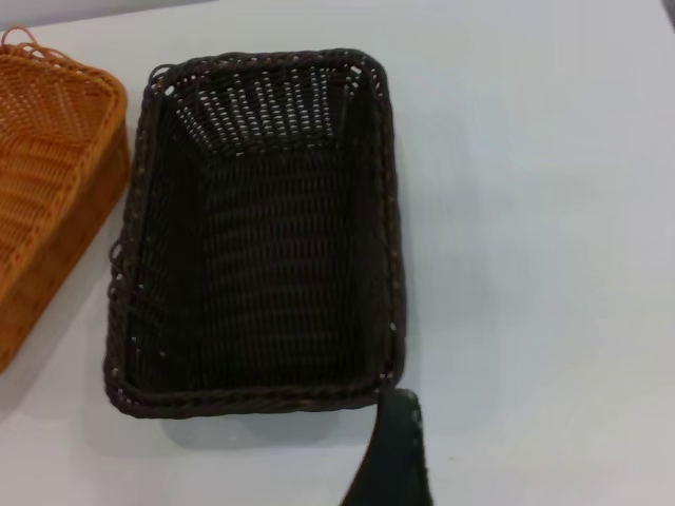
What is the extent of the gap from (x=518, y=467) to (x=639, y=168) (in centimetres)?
27.8

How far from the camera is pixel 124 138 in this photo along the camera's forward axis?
1.879 feet

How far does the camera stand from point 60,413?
51.4 cm

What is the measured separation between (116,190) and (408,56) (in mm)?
313

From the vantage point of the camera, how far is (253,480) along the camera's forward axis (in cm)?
46.9

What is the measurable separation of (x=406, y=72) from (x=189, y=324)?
0.326 meters

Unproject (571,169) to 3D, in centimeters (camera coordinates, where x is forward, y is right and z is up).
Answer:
(55.8, 20.6, 7.7)

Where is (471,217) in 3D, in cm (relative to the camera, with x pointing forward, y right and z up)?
(54.8, 11.9, 3.5)

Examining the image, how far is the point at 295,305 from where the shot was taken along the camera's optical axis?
52.6cm

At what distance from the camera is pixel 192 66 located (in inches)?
21.55

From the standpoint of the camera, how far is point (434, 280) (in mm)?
524

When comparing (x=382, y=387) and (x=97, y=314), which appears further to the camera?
(x=97, y=314)

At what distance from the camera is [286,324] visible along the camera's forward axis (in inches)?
20.42

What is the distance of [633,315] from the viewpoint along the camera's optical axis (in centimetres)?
48.9

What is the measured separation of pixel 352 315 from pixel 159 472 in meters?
0.187

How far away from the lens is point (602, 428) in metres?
0.453

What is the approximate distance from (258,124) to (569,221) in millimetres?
286

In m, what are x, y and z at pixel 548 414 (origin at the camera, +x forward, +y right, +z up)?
(0.462, 0.155, -0.112)

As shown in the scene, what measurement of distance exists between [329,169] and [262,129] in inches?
2.96

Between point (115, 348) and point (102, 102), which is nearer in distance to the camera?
point (115, 348)

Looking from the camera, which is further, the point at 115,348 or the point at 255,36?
the point at 255,36
